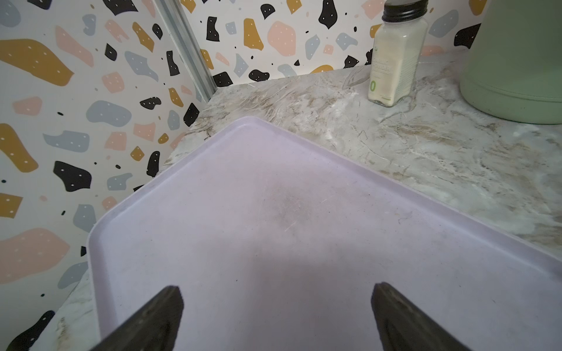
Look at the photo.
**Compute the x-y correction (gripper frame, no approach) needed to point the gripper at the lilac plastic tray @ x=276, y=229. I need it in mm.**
The alignment correction needed for the lilac plastic tray @ x=276, y=229 in gripper coordinates is 2 mm left and 44 mm down.

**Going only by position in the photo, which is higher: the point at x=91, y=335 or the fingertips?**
The fingertips are higher in the photo.

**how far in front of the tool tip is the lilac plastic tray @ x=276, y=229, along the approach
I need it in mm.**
The approach-axis offset between the TCP and the lilac plastic tray is 94 mm.

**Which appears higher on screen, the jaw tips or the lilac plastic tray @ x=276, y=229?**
The lilac plastic tray @ x=276, y=229 is higher in the 2D image.

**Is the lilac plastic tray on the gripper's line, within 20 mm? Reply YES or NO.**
NO

